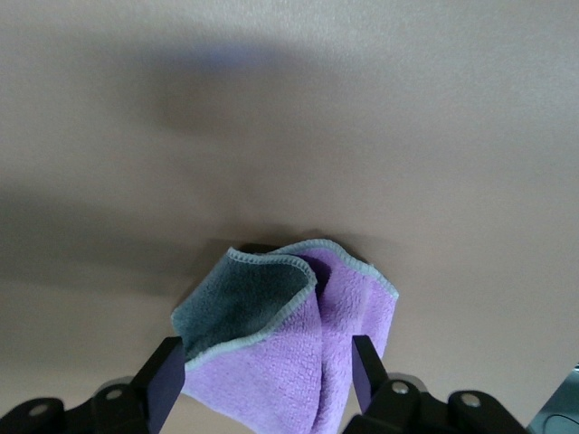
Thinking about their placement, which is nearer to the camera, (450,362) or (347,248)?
(347,248)

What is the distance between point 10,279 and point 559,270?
0.344m

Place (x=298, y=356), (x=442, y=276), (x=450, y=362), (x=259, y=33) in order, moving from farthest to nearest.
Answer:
(x=450, y=362) → (x=442, y=276) → (x=298, y=356) → (x=259, y=33)

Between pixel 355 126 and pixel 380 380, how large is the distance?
0.118 meters

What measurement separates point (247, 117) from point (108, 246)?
107 mm

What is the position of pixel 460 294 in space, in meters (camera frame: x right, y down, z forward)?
(0.114, 0.051, 0.235)

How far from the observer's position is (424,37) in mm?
162

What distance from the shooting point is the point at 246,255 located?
0.191 metres

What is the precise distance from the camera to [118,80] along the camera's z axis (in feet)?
0.519

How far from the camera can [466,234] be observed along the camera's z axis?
0.214 m

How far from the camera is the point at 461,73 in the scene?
6.73 inches

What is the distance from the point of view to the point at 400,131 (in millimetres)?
181

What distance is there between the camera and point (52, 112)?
0.162 metres

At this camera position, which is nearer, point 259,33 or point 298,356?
point 259,33

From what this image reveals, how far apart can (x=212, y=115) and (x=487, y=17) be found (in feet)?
0.447

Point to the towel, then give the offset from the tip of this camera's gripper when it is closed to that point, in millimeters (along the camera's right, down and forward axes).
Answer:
[289,362], offset (10, 16, 20)

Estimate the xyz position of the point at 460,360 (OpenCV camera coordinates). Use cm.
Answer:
(12.9, 10.9, 26.5)

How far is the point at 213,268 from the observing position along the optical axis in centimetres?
19.9
